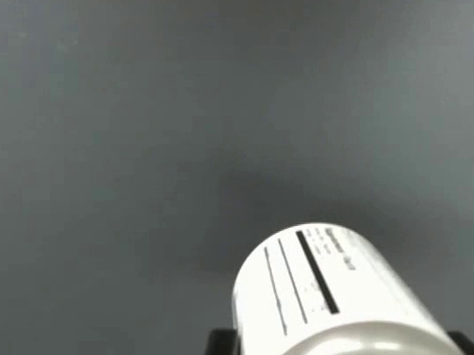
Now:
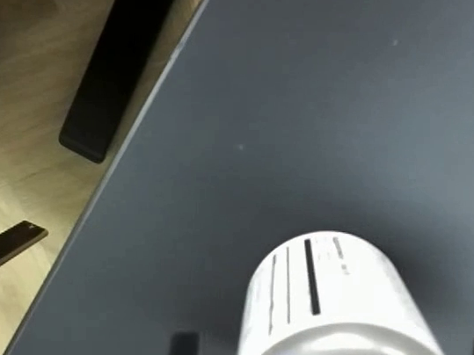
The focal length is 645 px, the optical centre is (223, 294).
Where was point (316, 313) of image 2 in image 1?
moved
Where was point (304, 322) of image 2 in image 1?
moved
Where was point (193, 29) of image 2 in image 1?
out of view
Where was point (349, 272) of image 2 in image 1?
moved
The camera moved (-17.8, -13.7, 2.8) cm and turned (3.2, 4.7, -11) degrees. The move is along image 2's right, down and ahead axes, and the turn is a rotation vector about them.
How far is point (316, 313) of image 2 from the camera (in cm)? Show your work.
Match in image 1: it moved, so can't triangulate
Depth by eye ≈ 14.8 cm
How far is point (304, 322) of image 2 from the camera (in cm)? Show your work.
Match in image 1: it moved, so can't triangulate
Depth by eye ≈ 14.6 cm
